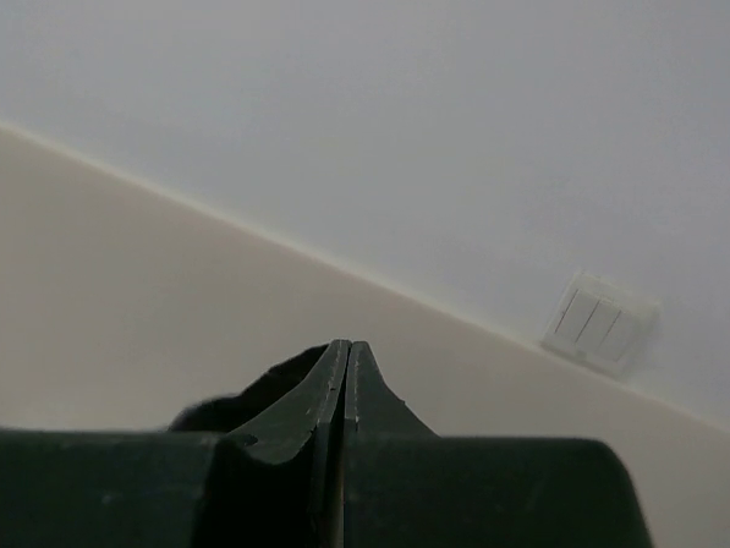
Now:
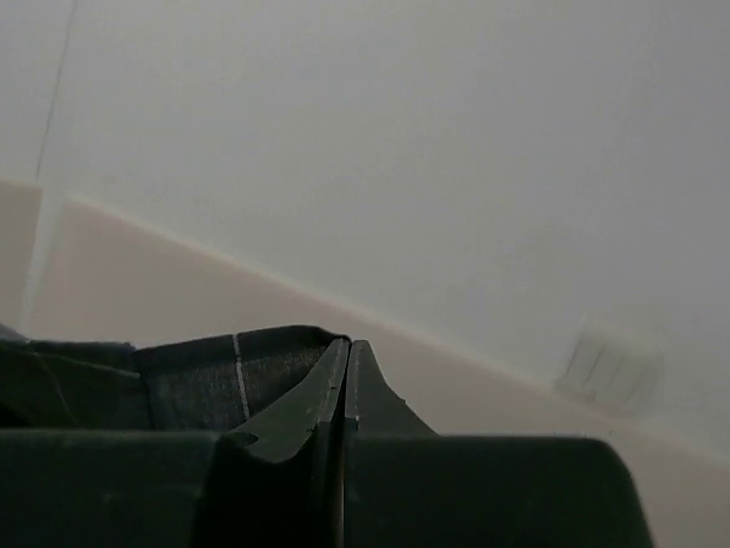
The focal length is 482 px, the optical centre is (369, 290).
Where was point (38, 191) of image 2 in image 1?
out of view
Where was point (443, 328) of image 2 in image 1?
[426, 283]
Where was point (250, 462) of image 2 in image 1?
on the gripper
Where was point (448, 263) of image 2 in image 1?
[433, 211]
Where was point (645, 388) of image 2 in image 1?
[635, 348]
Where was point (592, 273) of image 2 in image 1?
[591, 226]
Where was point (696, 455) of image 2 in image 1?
[681, 417]
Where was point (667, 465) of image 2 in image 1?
[652, 427]
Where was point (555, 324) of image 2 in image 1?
[547, 281]
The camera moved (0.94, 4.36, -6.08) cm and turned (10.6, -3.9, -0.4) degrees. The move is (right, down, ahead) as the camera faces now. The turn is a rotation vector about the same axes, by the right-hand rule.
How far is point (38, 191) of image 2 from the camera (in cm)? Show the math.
Same point in image 1: out of view, so can't triangulate
Depth ≈ 77.2 cm
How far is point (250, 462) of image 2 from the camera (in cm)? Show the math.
Same point in image 1: it moves with the camera, so can't triangulate
Depth ≈ 4.2 cm
